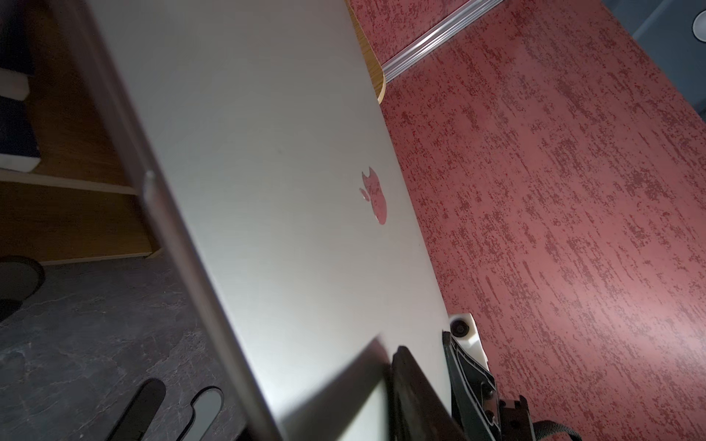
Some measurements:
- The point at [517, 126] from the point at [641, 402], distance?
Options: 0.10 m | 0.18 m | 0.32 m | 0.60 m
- 0.60 m
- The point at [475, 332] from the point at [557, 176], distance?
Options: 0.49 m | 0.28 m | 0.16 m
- 0.49 m
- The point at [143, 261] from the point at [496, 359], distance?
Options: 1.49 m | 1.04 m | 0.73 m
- 0.73 m
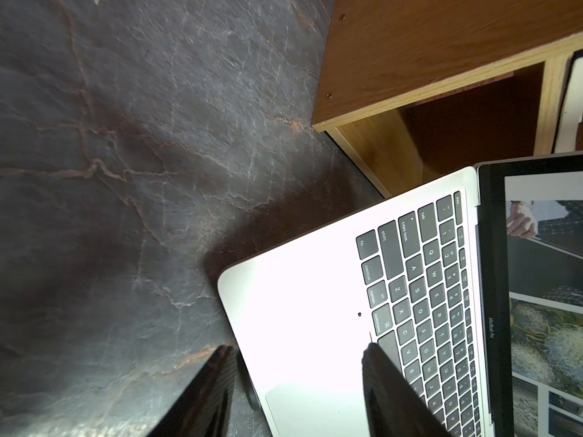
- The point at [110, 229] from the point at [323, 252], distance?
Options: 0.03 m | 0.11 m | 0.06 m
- 0.11 m
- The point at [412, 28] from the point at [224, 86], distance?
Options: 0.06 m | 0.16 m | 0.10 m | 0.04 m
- 0.16 m
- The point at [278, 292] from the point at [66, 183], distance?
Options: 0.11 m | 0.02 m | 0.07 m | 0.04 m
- 0.11 m
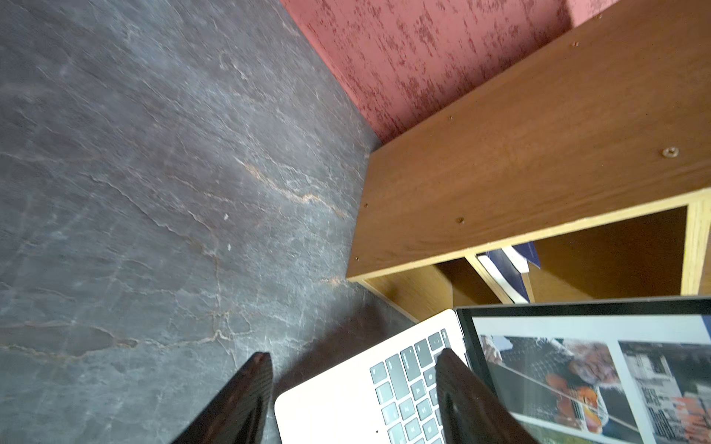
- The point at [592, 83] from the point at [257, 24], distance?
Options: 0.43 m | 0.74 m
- 0.43 m
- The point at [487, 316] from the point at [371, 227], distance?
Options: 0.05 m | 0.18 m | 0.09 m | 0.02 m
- 0.18 m
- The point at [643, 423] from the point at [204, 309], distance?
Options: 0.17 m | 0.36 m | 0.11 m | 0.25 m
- 0.36 m
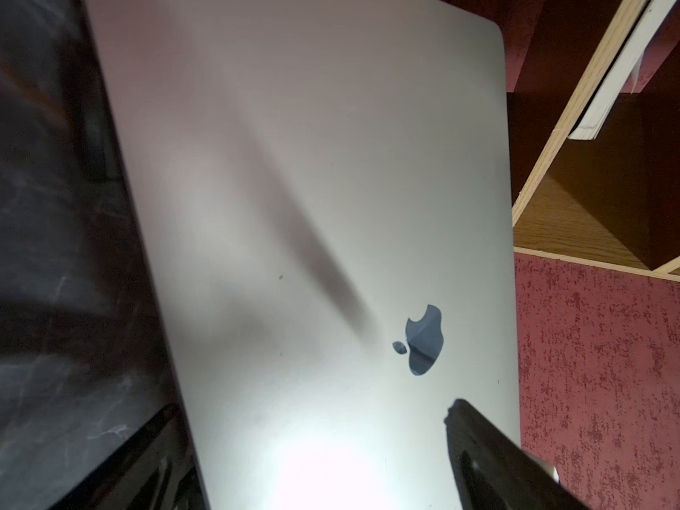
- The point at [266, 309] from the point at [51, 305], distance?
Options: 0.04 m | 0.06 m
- 0.06 m
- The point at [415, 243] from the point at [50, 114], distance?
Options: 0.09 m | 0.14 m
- 0.14 m
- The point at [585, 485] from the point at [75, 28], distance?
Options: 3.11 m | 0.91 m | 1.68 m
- 0.91 m
